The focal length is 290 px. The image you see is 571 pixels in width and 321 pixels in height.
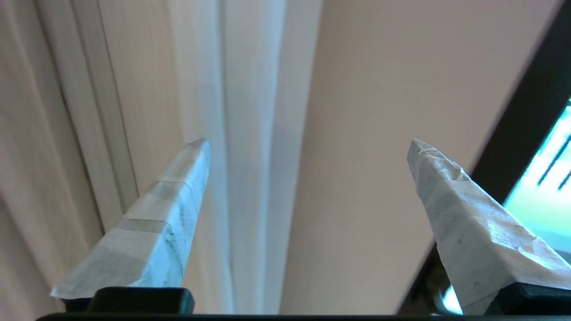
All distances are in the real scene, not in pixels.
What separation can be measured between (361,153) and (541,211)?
1.067 feet

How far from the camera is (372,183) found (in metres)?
0.402

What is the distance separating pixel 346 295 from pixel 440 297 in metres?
0.165

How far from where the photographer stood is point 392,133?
14.38 inches

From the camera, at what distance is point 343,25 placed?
0.307m

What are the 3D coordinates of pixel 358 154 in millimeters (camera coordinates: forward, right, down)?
(383, 97, -21)

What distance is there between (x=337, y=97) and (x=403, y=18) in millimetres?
108

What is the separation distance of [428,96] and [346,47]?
0.116 metres

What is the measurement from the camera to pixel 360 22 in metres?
0.306

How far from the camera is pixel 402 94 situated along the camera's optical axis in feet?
1.124

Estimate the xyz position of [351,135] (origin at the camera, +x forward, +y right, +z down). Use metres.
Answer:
(0.371, 0.085, -0.045)

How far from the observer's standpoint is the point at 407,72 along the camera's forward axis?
0.331m

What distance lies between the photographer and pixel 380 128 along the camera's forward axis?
0.364 m

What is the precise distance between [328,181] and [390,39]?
19.4 cm

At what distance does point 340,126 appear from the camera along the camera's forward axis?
367mm

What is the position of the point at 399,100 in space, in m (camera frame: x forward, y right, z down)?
(0.346, 0.137, -0.084)

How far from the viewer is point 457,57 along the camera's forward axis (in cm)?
32.0

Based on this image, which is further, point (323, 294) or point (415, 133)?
point (323, 294)

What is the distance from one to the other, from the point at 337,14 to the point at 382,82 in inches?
3.59

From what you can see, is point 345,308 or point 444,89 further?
point 345,308
